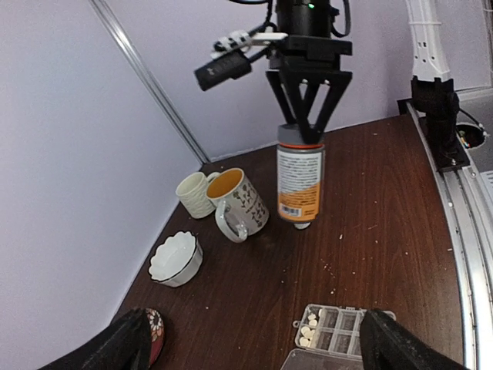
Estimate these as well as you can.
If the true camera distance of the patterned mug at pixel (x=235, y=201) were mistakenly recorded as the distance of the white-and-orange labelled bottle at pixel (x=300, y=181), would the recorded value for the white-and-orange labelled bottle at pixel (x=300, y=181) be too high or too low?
too high
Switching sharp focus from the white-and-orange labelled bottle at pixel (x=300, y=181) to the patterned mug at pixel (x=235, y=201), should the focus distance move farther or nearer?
farther
